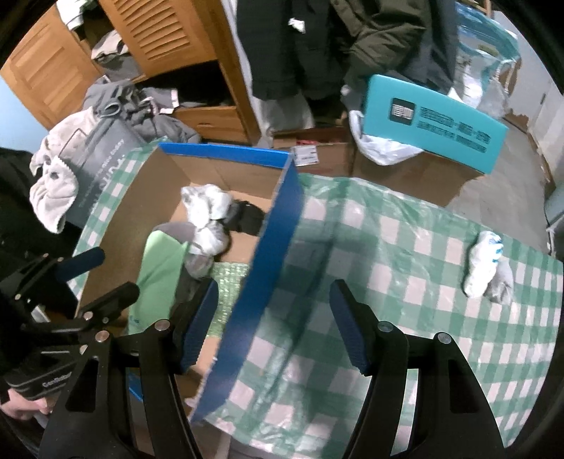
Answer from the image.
**Is the spot at pixel (x=385, y=107) or the spot at pixel (x=244, y=313) the nearer one?**
spot at pixel (x=244, y=313)

**Please report the distance between the lens and the spot at pixel (x=427, y=166). (in inches) Just the number.**
16.0

**From where this photo was taken, how far away is the spot at pixel (x=412, y=340)? (in inches) Just the number.**
2.6

**Which is at less depth: the spot at pixel (x=180, y=214) or the spot at pixel (x=110, y=257)?**
spot at pixel (x=110, y=257)

**How far is the spot at pixel (x=355, y=55) from where the picture was taken? (in inches) Just the number.**
11.7

**Find the distance between the spot at pixel (x=110, y=257) and the spot at pixel (x=427, y=166). (in inches) Just the number.**
25.8

